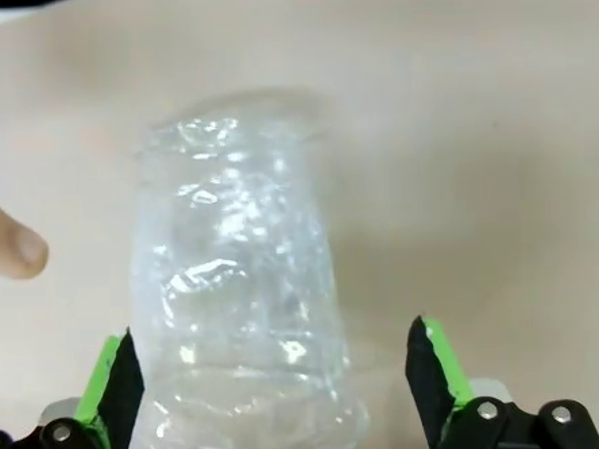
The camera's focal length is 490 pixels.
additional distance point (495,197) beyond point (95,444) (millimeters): 86
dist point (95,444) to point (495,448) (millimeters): 82
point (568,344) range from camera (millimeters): 181
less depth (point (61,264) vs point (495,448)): point (495,448)
